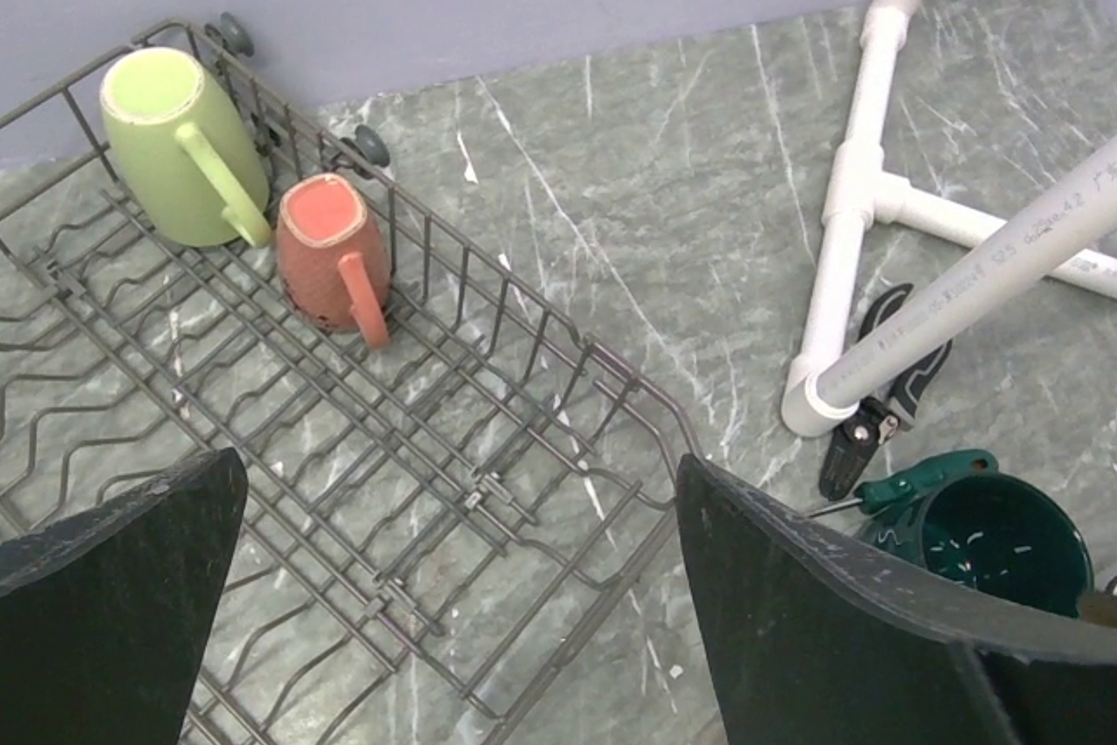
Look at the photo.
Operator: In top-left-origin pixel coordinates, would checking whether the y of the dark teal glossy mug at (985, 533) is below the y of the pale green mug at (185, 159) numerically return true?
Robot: No
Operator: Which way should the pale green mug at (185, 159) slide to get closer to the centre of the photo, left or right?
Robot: Right
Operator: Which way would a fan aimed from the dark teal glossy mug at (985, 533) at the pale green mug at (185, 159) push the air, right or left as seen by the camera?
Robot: Left
